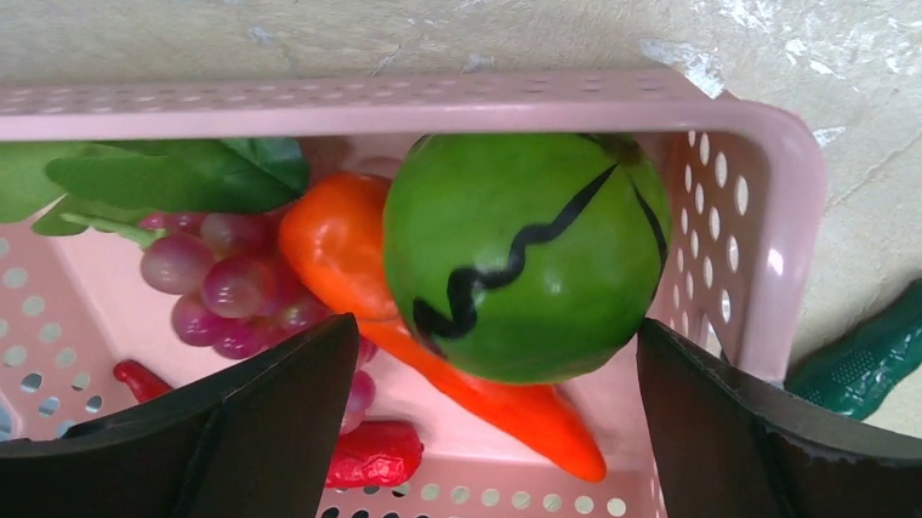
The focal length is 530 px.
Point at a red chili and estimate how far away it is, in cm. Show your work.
Location: (376, 455)
Endpoints: (374, 421), (374, 485)
Size in pixels = 485 - 421 = 64 px
True size ≈ 2.9 cm
Depth = focal length * true size / size in pixels = 530 * 2.9 / 64 = 24.0 cm
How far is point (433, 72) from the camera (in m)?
0.18
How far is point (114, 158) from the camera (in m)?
0.15
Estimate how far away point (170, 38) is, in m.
0.19
